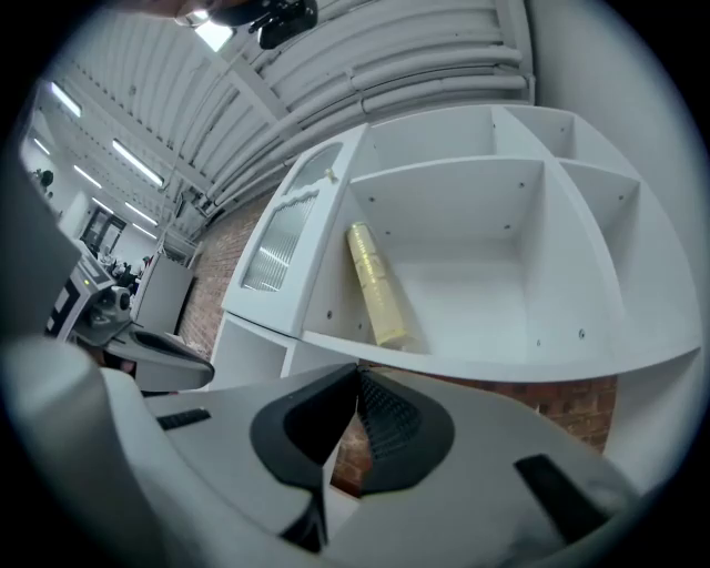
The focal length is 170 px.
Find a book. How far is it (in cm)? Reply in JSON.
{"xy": [379, 287], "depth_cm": 24.2}
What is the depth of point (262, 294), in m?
0.288
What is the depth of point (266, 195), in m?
1.523
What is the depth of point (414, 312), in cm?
39.9
